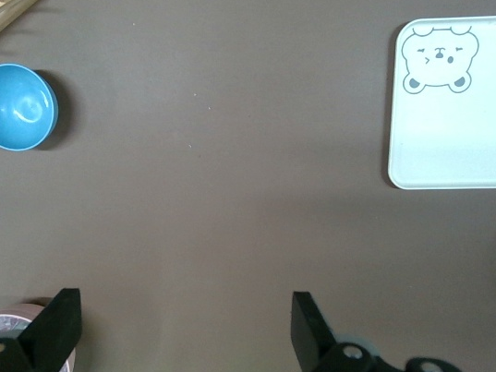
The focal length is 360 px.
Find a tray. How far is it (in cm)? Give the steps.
Pixel: (445, 138)
Edges: (445, 18), (445, 188)
Size in pixels = 188 - 18 = 170 px
True size: about 26.9 cm
Distance from the camera = focal length * true size / size in pixels = 360 * 26.9 / 170 = 57.0 cm
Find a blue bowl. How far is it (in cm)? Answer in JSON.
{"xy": [13, 102], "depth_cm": 58.9}
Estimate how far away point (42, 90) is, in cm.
57.9
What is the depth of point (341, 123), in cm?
58.6
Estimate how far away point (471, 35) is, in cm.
55.0
